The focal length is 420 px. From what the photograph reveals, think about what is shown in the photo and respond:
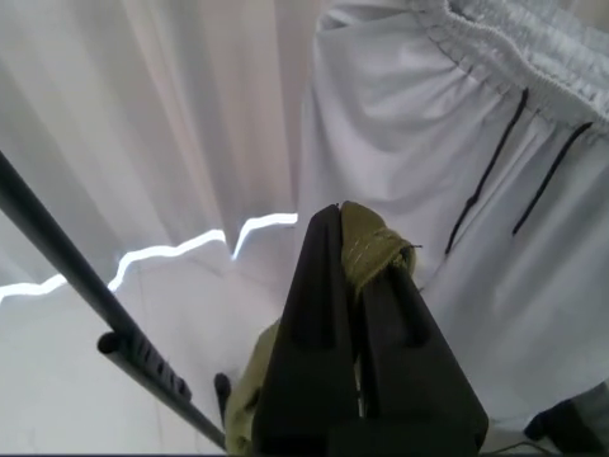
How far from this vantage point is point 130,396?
1087 millimetres

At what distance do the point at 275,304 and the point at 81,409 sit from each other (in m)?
0.577

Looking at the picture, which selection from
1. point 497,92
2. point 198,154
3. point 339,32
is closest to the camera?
point 497,92

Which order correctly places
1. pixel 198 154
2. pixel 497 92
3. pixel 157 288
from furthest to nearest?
1. pixel 157 288
2. pixel 198 154
3. pixel 497 92

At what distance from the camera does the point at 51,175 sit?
98.6cm

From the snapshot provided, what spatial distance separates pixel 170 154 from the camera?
1.067 meters

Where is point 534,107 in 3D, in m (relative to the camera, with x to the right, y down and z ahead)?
(0.167, -0.088, 0.298)

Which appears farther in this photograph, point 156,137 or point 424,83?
point 156,137

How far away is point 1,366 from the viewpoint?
3.738 ft

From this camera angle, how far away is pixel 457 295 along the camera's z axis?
49.5cm

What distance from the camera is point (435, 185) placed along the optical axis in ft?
1.354

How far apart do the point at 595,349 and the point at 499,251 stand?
0.124 m

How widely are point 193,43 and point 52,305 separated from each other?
90.0 centimetres

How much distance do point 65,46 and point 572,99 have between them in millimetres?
858

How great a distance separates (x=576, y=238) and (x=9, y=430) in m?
1.301

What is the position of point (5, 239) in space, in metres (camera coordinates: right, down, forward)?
(-0.782, 0.029, 1.080)

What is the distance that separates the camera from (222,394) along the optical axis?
1056mm

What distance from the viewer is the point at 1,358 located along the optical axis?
3.777ft

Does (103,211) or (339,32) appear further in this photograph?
(103,211)

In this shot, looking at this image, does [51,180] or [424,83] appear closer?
[424,83]

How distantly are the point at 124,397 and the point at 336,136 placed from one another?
0.981 metres

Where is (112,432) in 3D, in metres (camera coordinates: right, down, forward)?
(-0.484, 0.514, 1.037)

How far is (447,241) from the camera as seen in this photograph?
446 millimetres
